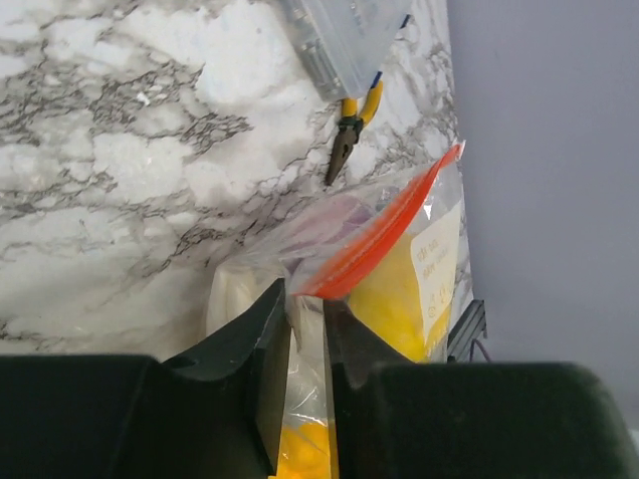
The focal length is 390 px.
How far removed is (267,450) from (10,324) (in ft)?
0.546

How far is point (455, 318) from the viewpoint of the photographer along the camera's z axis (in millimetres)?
731

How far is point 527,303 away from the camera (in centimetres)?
79.9

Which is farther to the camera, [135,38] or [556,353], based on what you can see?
[556,353]

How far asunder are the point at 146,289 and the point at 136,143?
0.290ft

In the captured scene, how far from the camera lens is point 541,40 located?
2.187ft

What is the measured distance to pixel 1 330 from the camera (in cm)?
18.1

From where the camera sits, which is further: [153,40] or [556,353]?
[556,353]

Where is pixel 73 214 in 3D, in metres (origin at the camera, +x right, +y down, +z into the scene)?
(-0.130, -0.013, 0.207)

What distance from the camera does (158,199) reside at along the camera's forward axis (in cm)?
24.7

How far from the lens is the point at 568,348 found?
782mm

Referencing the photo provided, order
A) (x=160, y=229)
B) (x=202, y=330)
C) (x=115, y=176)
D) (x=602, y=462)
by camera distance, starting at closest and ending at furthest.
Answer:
(x=602, y=462)
(x=115, y=176)
(x=160, y=229)
(x=202, y=330)

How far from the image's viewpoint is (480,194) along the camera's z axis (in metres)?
0.790

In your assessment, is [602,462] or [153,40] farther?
[153,40]

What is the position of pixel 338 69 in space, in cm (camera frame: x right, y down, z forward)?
(1.7, -15.2, 35.2)

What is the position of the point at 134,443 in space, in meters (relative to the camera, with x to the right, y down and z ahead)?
(-0.016, 0.018, 0.034)

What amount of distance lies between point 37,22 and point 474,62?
0.720 metres

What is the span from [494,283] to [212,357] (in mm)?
848

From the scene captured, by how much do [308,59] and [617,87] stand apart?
565 mm

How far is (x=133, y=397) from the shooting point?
0.033 metres

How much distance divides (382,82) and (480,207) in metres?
0.413

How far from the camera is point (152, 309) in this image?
242mm

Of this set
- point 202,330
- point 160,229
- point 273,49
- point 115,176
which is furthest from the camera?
point 273,49
